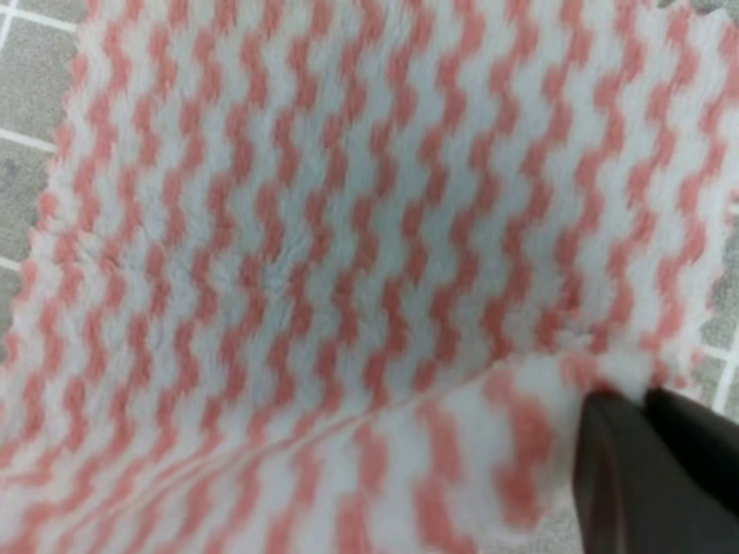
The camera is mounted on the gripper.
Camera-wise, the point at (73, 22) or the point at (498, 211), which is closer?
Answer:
point at (498, 211)
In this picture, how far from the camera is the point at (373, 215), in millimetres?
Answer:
173
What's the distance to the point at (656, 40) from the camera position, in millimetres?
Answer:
185
